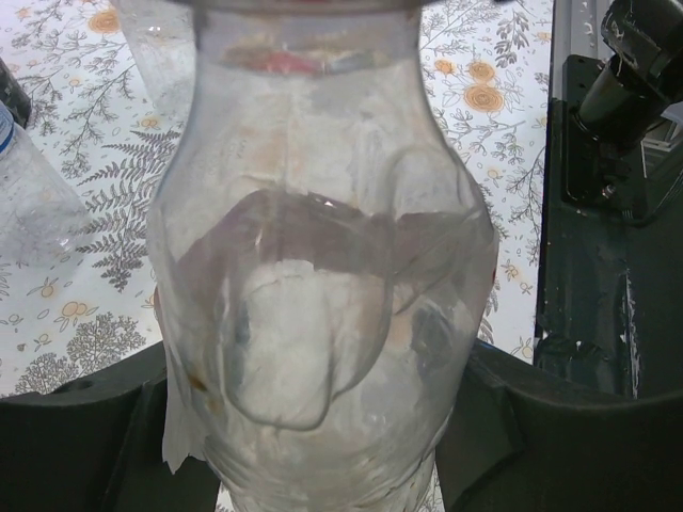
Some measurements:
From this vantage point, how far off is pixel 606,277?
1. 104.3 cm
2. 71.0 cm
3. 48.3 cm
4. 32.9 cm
4.
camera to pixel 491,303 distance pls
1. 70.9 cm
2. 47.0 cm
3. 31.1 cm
3.
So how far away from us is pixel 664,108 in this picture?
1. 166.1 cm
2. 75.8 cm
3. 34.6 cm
3.
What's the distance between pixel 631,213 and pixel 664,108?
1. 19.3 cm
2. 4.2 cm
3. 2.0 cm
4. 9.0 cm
4.
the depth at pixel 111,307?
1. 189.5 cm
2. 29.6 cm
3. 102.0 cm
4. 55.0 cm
2.
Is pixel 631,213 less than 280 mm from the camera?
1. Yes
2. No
2.
